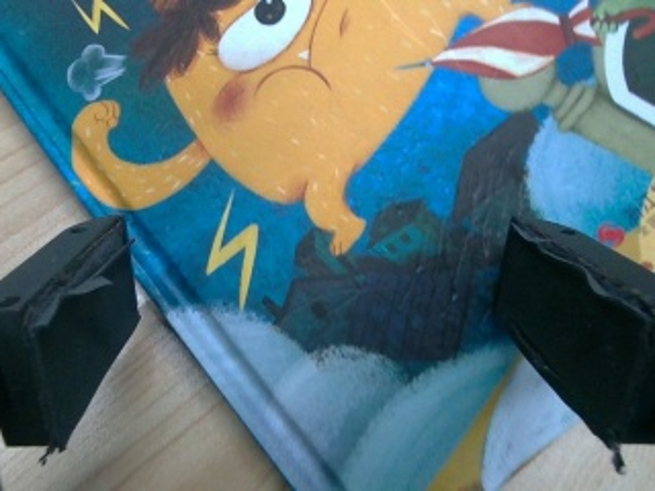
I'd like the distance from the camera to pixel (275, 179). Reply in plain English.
That's 10.3 cm.
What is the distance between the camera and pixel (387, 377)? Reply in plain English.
The depth is 9.8 cm.
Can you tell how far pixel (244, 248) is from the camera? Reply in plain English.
About 9.9 cm.
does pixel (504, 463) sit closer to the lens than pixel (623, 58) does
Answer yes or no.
yes
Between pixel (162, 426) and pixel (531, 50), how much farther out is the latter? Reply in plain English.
My estimate is 2.3 cm.
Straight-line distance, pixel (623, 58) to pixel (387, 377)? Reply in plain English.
The distance is about 10.5 cm.
